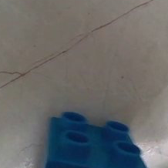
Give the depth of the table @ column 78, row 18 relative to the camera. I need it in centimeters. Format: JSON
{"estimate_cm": 10.4}
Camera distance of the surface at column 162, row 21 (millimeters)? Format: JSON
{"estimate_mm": 106}
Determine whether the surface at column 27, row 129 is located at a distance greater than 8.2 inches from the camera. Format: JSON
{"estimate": false}
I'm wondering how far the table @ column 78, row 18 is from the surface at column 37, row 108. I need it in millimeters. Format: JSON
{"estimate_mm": 36}
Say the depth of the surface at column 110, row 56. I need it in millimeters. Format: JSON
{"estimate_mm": 108}
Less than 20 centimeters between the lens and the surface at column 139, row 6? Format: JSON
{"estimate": true}
